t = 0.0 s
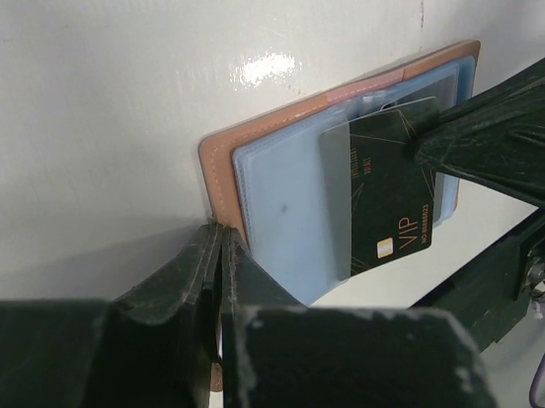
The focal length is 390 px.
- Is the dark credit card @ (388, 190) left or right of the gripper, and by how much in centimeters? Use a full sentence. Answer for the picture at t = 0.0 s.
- The left/right displacement of the dark credit card @ (388, 190) relative to the tool tip is 7.5 centimetres to the right.
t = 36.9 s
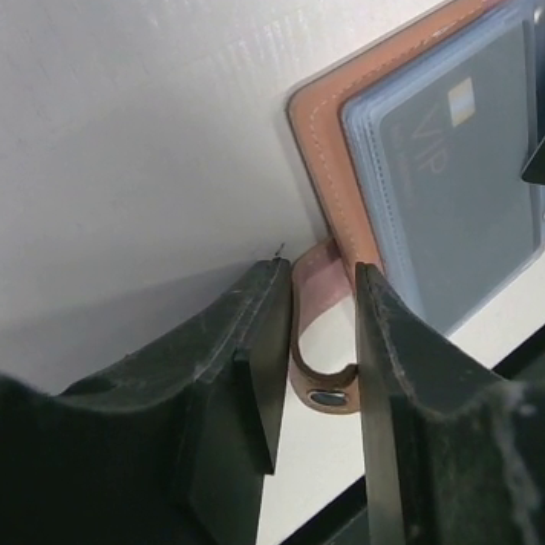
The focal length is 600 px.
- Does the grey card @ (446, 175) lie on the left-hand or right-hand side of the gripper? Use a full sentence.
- Relative to the end effector, the grey card @ (446, 175) falls on the right.
